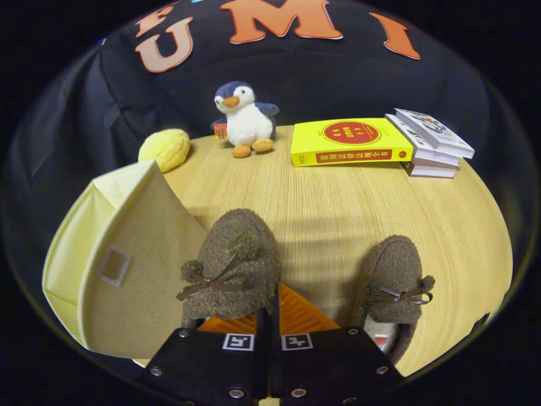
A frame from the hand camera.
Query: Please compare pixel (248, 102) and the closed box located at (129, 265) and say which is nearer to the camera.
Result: the closed box located at (129, 265)
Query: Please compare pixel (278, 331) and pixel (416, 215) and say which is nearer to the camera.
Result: pixel (278, 331)
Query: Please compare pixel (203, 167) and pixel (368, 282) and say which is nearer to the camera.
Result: pixel (368, 282)
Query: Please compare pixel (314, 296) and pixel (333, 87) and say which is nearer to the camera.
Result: pixel (314, 296)
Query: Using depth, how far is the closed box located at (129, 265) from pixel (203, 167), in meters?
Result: 0.393 m
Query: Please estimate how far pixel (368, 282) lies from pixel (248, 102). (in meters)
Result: 0.468 m
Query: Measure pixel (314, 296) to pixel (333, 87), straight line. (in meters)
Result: 0.642 m
